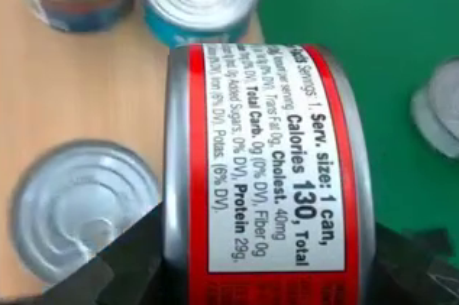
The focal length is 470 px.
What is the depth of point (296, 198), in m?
0.077
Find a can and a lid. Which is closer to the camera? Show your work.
Can: at (270, 217), depth ≈ 7.6 cm
Lid: at (86, 194), depth ≈ 23.5 cm
Depths: 7.6 < 23.5
Closer to the camera: can
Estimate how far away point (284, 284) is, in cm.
7.5
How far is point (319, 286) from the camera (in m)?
0.075
